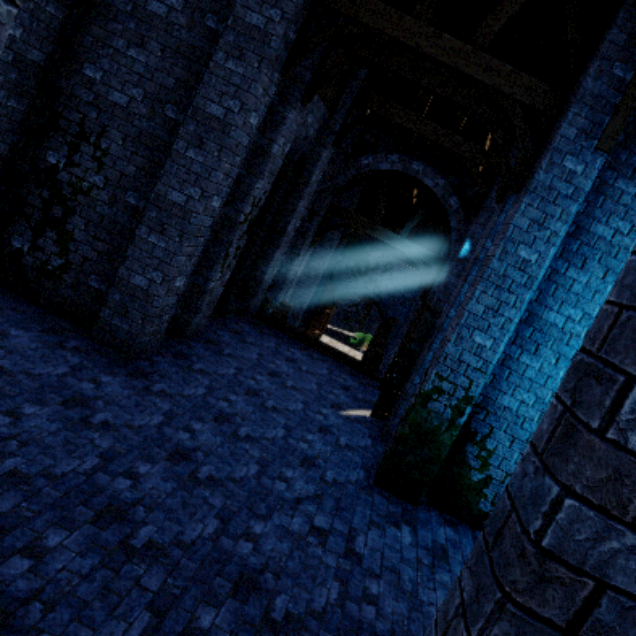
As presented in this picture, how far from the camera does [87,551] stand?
4.93 metres

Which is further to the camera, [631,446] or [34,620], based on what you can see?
[34,620]

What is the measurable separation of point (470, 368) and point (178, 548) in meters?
4.76

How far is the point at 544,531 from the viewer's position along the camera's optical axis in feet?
5.24

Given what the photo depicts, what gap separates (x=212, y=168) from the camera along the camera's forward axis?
8292 mm

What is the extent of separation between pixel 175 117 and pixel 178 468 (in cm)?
550

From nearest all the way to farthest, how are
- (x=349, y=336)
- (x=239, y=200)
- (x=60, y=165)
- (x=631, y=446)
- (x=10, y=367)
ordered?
(x=631, y=446) < (x=10, y=367) < (x=60, y=165) < (x=239, y=200) < (x=349, y=336)

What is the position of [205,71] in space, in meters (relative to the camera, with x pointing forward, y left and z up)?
(8.41, 1.75, 3.97)

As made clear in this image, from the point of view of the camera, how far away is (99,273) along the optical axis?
9170 millimetres

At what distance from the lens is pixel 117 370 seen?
27.6 ft

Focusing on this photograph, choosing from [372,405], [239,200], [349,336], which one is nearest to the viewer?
[239,200]

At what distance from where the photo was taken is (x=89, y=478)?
5.84 m

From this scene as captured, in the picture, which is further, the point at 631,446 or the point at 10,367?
the point at 10,367

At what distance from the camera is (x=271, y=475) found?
24.4ft

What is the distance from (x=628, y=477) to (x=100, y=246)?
9014mm

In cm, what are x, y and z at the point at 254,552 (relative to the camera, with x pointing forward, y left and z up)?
(579, 65, -251)

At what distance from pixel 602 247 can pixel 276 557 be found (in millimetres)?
6391

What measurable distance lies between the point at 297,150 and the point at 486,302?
6265mm

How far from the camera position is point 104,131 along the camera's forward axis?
29.0ft

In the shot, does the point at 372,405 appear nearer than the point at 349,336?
Yes

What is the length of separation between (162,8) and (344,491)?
319 inches

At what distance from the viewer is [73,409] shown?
692cm

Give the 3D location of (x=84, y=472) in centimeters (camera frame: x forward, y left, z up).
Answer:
(590, 243, -162)
